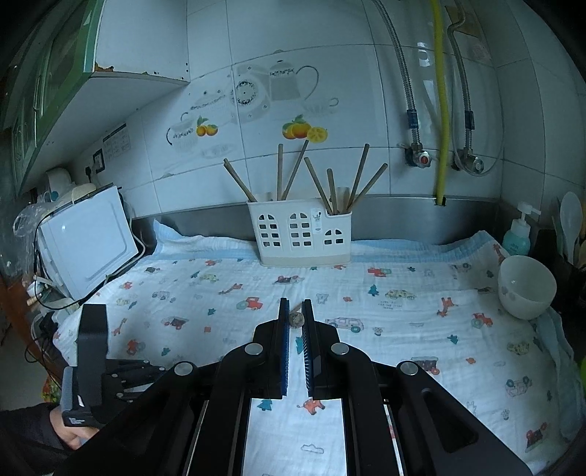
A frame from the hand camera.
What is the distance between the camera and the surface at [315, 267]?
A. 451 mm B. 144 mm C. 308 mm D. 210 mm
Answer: A.
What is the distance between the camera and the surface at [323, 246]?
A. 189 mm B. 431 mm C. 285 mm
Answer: B.
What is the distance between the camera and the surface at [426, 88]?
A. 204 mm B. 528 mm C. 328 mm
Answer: C.
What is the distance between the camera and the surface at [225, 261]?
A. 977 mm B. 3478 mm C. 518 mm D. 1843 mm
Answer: C.
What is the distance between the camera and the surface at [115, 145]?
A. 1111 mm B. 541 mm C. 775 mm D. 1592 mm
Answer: B.
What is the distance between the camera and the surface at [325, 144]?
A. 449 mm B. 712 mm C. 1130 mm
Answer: A.
